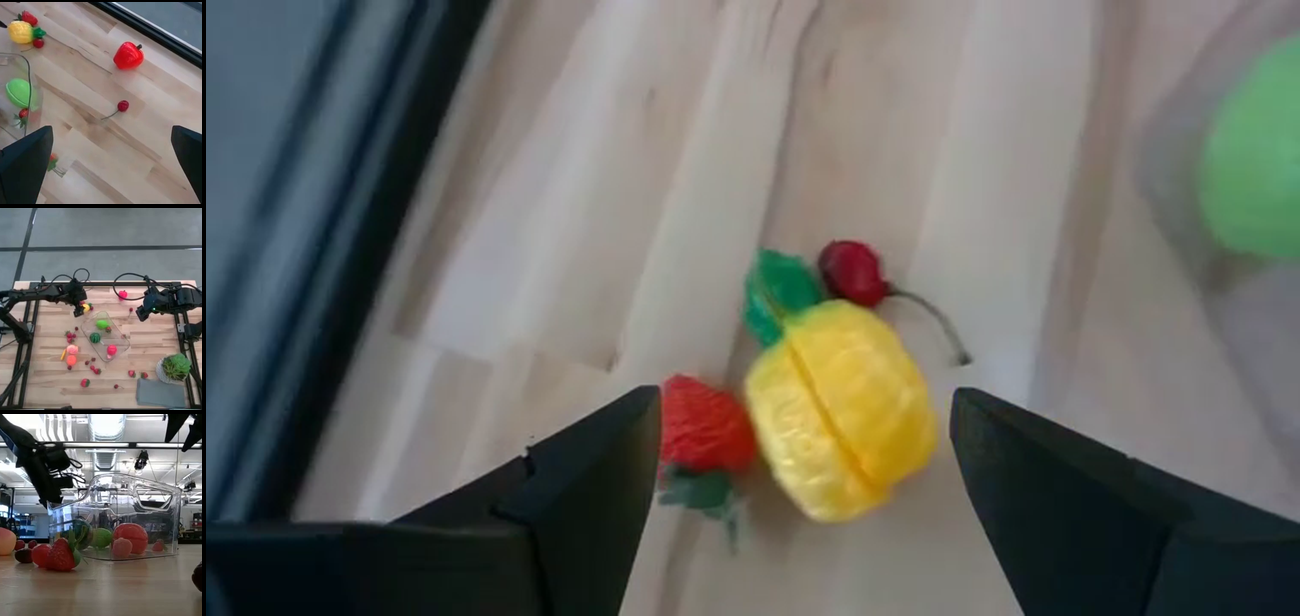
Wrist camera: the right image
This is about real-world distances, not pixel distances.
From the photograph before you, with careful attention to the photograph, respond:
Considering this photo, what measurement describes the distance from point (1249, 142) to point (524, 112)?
233 mm

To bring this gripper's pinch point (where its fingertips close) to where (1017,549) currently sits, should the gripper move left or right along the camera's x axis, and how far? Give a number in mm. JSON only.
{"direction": "right", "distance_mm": 30}

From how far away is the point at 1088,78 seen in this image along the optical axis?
189 millimetres

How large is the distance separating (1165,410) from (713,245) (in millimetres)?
151

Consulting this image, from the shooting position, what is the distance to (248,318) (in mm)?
200

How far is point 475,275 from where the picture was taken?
0.202m

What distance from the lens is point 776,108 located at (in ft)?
0.658

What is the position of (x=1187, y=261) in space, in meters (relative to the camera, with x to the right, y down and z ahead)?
(0.136, -0.017, 0.173)

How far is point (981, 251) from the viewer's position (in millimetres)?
182

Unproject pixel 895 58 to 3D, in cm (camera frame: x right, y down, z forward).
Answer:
(5.0, -9.2, 19.9)

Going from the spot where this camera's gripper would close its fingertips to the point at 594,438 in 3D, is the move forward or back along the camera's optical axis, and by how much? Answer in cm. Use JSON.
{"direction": "back", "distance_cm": 2.9}

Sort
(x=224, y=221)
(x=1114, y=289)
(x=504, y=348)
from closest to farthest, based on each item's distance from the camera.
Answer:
(x=1114, y=289), (x=504, y=348), (x=224, y=221)

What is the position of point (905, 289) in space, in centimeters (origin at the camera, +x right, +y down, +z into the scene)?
(4.9, -0.8, 18.3)

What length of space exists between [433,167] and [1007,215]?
0.696 feet

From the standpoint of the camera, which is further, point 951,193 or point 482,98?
point 482,98

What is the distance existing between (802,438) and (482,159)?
16.5cm

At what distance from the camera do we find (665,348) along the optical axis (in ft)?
0.619

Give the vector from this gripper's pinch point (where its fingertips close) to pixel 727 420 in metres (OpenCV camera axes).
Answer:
(-0.019, 0.011, 0.049)

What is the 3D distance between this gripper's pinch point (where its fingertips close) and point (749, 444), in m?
0.055

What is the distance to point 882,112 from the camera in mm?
195

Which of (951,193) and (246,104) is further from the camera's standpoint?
(246,104)

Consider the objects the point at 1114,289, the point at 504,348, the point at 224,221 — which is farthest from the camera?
the point at 224,221

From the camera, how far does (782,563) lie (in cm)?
17.1

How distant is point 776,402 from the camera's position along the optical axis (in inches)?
5.62

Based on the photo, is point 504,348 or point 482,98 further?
point 482,98

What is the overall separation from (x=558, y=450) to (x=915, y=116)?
16.9 centimetres

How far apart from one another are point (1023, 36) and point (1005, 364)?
4.61 inches
